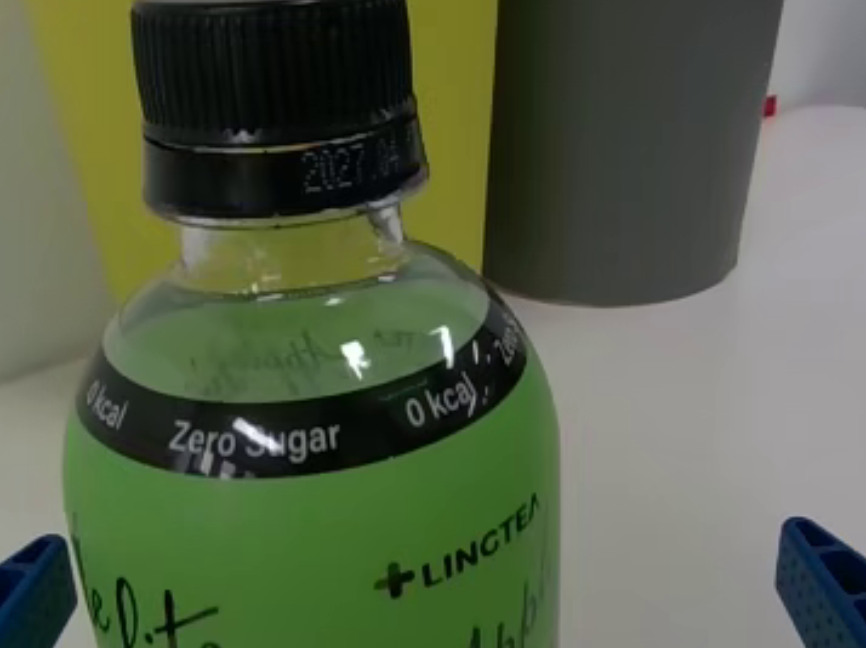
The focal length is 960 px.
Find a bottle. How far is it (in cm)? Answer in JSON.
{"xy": [314, 525], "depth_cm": 9.7}
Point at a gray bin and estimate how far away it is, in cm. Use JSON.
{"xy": [641, 18], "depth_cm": 44.3}
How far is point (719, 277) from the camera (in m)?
0.526
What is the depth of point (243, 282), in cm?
10.4
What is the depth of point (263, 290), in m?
0.104
